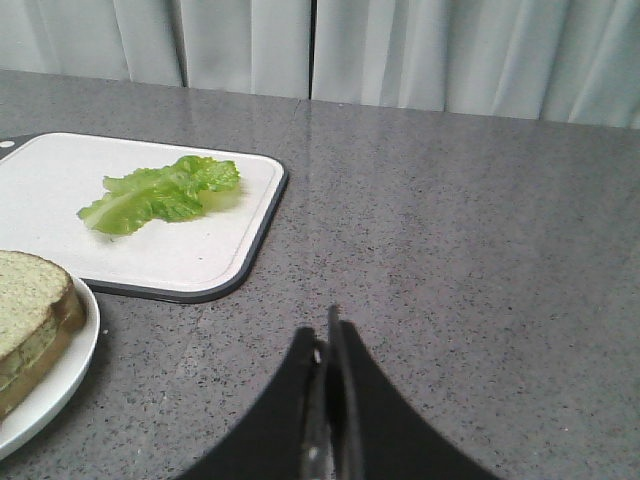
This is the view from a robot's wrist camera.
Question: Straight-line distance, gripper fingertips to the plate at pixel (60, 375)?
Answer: 266 millimetres

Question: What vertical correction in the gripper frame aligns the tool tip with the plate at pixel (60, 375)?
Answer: 127 millimetres down

